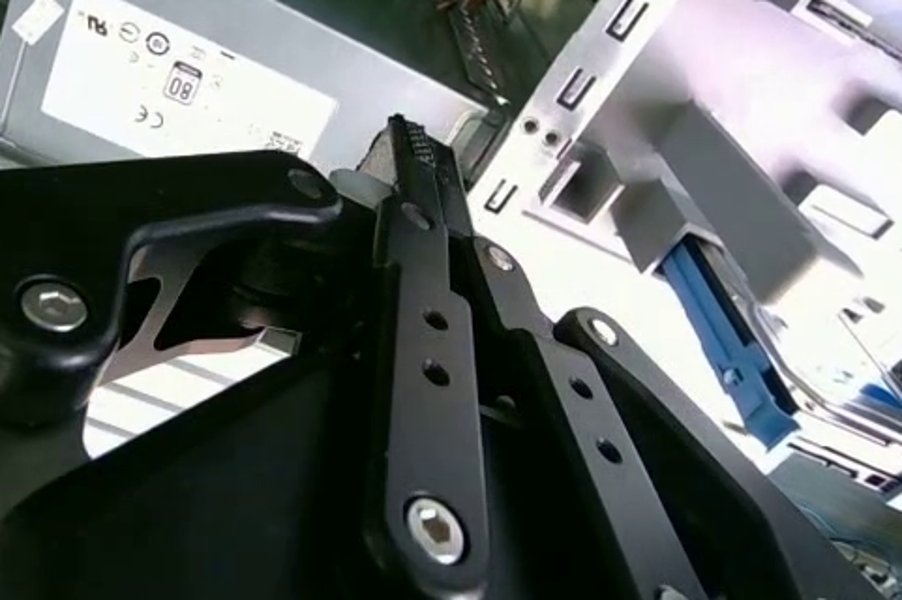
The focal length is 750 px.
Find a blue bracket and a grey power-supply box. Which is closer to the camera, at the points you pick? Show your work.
Blue bracket: at (743, 366), depth ≈ 30.3 cm
Grey power-supply box: at (194, 14), depth ≈ 20.3 cm
Depths: 20.3 < 30.3
Answer: grey power-supply box
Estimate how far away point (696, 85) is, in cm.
36.8
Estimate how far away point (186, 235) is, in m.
0.097
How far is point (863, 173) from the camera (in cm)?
38.7
